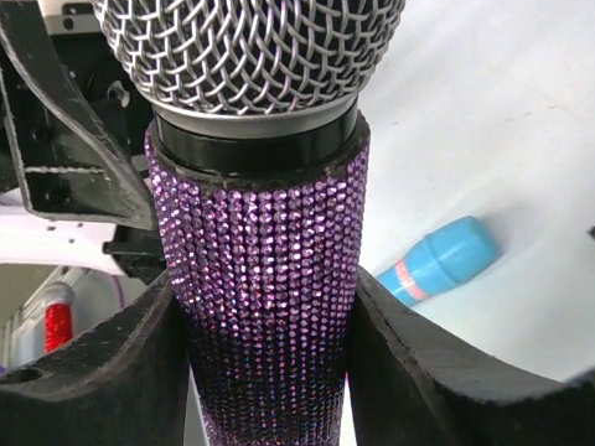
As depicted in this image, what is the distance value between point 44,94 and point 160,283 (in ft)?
0.490

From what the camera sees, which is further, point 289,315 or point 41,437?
point 289,315

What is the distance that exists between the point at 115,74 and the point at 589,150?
34.0cm

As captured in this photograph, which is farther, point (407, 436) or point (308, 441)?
point (308, 441)

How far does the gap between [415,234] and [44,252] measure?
1.182 ft

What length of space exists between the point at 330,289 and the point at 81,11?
23.8cm

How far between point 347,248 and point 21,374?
0.190 feet

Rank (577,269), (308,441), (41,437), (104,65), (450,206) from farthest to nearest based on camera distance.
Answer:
(450,206) > (577,269) > (104,65) > (308,441) > (41,437)

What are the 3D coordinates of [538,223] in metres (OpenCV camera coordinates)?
(0.180, 0.000, 0.409)

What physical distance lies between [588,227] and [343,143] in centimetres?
35.4

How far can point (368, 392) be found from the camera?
108 mm

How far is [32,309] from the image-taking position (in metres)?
0.927

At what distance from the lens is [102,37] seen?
0.280m

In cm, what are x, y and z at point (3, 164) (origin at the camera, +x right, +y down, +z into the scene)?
(-20.6, -4.1, 36.0)

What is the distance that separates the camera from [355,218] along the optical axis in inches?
3.88

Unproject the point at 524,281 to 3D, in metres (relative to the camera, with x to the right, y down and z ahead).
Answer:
(0.165, 0.043, 0.398)

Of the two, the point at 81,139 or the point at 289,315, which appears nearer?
the point at 289,315

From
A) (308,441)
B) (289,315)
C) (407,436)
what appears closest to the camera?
(407,436)

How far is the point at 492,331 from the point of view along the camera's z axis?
0.398 metres

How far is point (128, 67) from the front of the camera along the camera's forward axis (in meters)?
0.079

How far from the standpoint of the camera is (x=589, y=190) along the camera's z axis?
39.4cm

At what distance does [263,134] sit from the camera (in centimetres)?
7.9

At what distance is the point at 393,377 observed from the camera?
0.285ft
